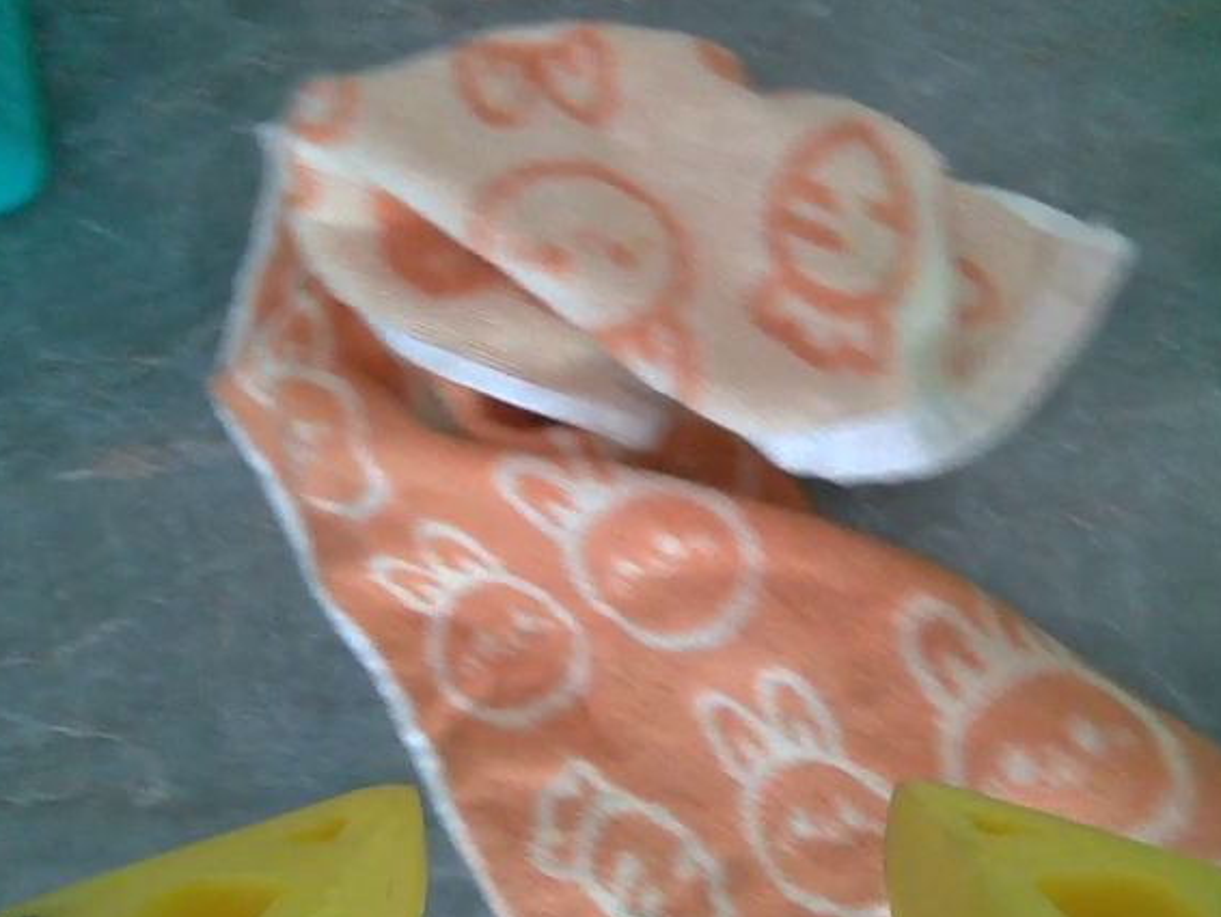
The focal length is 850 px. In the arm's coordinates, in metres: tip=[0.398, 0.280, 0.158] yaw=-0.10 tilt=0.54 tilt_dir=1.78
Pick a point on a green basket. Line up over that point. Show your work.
Green basket: pixel (1, 137)
Where the gripper would land: (740, 678)
Error right in the image: about -0.207 m
Error up in the image: about 0.148 m
Image right, in the arm's axes = (cos(yaw), sin(yaw)) = (cos(-0.10), sin(-0.10)) = (0.995, -0.100)
Image up, in the arm's axes = (-sin(yaw), cos(yaw)) = (0.100, 0.995)
Move = error right * image right + error up * image up = -0.207 * (0.995, -0.100) + 0.148 * (0.100, 0.995) = (-0.191, 0.168) m
Target = tip + move = (0.398, 0.280) + (-0.191, 0.168) = (0.207, 0.448) m
Length of the move = sqrt((-0.191)^2 + 0.168^2) = 0.254 m
Lined up before the move (within 0.02 m)? 0.254 >= 0.02, so no
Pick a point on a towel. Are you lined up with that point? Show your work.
Towel: pixel (581, 288)
Where the gripper would land: (740, 678)
Error right in the image: about -0.031 m
Error up in the image: about 0.087 m
Image right, in the arm's axes = (cos(yaw), sin(yaw)) = (cos(-0.10), sin(-0.10)) = (0.995, -0.100)
Image up, in the arm's axes = (-sin(yaw), cos(yaw)) = (0.100, 0.995)
Move = error right * image right + error up * image up = -0.031 * (0.995, -0.100) + 0.087 * (0.100, 0.995) = (-0.022, 0.090) m
Target = tip + move = (0.398, 0.280) + (-0.022, 0.090) = (0.376, 0.370) m
Length of the move = sqrt((-0.022)^2 + 0.090^2) = 0.093 m
Lined up (within 0.02 m)? 0.093 >= 0.02, so no
